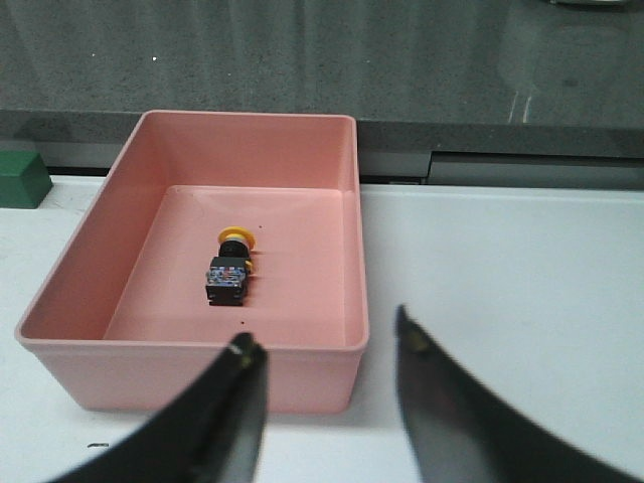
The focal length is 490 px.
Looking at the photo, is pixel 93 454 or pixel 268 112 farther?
pixel 268 112

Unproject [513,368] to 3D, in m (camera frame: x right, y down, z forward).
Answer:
(0.170, 0.122, 0.437)

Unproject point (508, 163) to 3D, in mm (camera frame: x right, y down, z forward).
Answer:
(236, -82, 619)

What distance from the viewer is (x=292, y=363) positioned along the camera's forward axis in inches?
13.45

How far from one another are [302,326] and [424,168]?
10.99 inches

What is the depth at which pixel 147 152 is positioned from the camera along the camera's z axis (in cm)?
55.1

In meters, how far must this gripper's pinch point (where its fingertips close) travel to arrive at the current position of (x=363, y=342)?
0.220

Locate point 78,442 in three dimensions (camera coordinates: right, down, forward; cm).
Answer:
(-18.4, 16.3, 38.2)

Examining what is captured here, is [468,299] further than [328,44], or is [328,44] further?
[328,44]

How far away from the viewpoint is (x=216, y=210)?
1.918 ft

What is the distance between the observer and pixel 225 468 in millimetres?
80

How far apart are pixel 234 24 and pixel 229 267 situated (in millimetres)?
478

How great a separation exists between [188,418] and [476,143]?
1.879ft

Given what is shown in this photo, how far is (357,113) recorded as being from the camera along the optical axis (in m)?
0.589

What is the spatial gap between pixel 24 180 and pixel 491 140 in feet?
1.768

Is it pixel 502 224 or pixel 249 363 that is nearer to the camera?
pixel 249 363

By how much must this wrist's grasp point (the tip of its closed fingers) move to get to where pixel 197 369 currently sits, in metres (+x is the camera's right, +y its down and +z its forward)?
(-0.088, 0.066, 0.233)

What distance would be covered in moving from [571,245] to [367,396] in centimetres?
30.5

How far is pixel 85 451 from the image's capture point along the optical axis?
1.240ft

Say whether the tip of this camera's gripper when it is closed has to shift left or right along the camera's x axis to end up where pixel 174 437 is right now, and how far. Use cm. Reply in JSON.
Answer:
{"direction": "left", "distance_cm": 2.4}

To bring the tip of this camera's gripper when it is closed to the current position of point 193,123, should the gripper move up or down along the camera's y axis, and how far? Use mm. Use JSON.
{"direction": "up", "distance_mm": 152}

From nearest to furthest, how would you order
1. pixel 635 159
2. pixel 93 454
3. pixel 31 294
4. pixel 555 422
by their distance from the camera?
pixel 93 454 < pixel 555 422 < pixel 31 294 < pixel 635 159

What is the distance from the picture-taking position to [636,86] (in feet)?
2.160

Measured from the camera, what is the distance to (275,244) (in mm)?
544

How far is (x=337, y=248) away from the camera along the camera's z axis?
0.543 meters

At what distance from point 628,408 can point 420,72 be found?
460 millimetres

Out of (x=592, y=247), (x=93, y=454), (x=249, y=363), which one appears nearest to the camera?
(x=249, y=363)
